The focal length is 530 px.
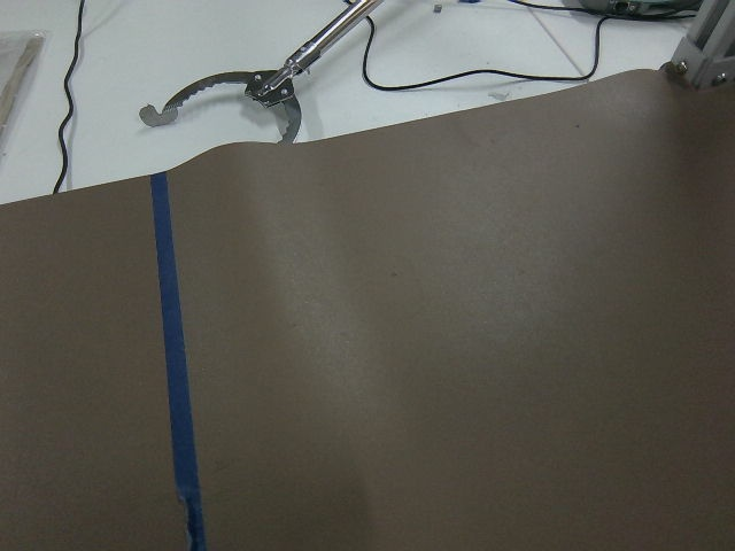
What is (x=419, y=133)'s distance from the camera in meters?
0.358

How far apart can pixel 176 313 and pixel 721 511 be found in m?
0.272

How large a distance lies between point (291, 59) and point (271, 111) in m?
0.055

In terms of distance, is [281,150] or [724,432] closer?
[724,432]

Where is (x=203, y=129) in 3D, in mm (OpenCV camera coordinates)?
(-159, -144, 516)

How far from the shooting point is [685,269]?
0.971ft

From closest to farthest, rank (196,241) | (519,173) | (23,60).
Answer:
1. (196,241)
2. (519,173)
3. (23,60)

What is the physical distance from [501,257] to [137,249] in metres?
0.208

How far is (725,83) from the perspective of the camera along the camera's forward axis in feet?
1.218

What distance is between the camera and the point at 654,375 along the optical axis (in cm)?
26.2

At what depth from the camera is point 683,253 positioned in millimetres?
302

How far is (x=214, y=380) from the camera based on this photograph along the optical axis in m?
0.263

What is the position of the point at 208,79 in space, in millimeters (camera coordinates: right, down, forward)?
(-158, -197, 527)

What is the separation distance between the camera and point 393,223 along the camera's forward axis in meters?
0.317

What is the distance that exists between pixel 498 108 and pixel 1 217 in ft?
1.071

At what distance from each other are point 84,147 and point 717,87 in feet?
1.738

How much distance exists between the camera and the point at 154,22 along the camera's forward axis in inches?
24.26

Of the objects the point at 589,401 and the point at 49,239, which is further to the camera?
the point at 49,239

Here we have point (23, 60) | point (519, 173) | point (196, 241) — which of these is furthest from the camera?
point (23, 60)

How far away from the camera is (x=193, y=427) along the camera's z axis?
0.822ft

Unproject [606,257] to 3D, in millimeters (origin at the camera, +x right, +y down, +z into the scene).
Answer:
(134, -12, 301)

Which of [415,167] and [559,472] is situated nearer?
[559,472]

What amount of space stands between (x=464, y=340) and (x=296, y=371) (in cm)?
8.7
